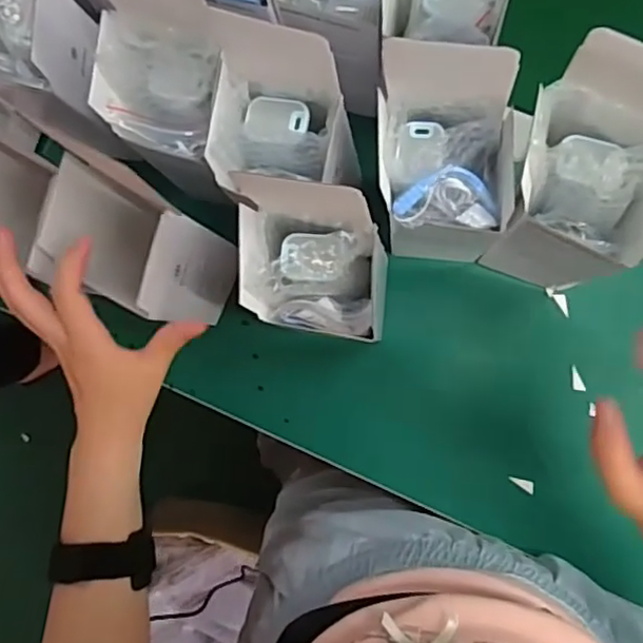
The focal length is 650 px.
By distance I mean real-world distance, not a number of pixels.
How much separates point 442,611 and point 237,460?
35.80 inches

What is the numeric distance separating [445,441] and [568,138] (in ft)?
0.98

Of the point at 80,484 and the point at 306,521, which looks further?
the point at 306,521

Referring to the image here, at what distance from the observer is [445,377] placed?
0.59 m

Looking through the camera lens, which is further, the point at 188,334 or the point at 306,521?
the point at 306,521

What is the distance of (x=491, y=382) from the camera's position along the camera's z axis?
0.58m

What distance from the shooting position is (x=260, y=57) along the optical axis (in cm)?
37.2

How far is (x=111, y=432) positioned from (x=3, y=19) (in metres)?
0.28

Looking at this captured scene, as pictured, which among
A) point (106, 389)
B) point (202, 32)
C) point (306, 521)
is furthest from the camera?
point (306, 521)

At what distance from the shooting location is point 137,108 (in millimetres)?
421

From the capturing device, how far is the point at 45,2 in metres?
0.41

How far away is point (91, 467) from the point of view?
42.0 centimetres

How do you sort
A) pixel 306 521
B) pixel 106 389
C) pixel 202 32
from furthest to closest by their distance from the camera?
pixel 306 521 → pixel 106 389 → pixel 202 32

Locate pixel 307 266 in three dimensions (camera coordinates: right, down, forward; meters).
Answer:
(-0.008, -0.033, 0.388)

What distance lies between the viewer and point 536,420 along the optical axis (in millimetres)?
562

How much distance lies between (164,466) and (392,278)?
785 mm

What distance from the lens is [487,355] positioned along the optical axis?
57.5cm

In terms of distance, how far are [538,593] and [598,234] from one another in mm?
231

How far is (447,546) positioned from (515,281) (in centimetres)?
22.6

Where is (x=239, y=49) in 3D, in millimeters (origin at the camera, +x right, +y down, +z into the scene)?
(-47, -157, 374)

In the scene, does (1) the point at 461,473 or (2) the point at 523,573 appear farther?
(1) the point at 461,473

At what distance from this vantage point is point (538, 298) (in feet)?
1.79

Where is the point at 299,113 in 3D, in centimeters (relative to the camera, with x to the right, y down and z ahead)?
(-1.3, -13.0, 40.6)
